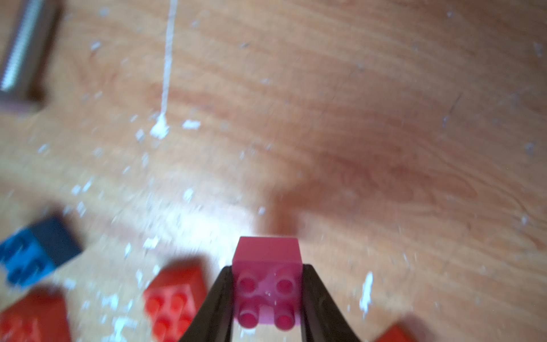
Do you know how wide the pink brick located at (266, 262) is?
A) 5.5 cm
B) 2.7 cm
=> B) 2.7 cm
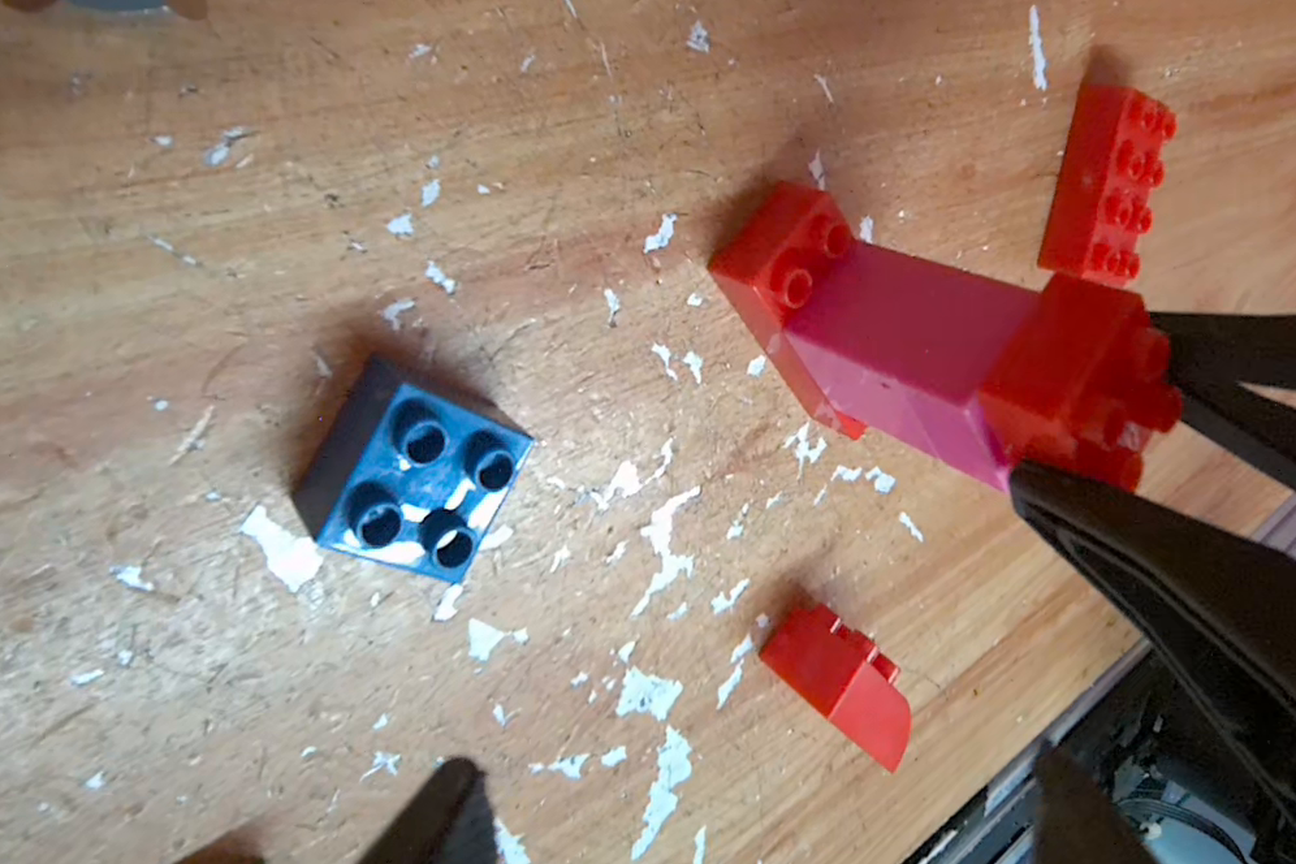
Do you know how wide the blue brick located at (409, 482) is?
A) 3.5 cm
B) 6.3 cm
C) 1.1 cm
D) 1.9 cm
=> A) 3.5 cm
